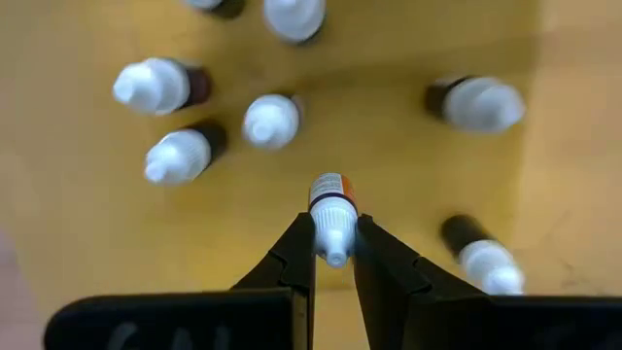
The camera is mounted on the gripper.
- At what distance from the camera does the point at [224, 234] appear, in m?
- around 0.159 m
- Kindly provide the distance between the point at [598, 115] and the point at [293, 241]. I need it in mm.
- around 151 mm
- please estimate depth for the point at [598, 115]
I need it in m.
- around 0.139 m
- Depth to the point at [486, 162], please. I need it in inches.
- around 5.7 in
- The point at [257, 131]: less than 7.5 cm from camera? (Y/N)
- N
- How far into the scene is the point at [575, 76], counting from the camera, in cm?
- around 13.4 cm
